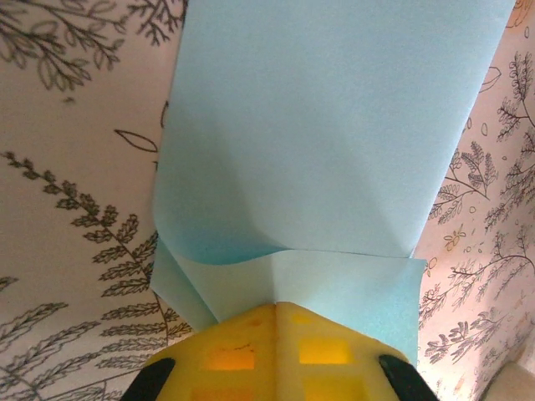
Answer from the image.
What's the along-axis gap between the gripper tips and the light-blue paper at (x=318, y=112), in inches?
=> 0.4 in.
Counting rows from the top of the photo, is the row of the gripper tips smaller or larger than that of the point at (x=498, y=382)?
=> Smaller.
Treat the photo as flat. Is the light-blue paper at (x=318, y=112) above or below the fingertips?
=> Above.
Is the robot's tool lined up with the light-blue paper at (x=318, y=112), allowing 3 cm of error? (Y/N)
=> N.
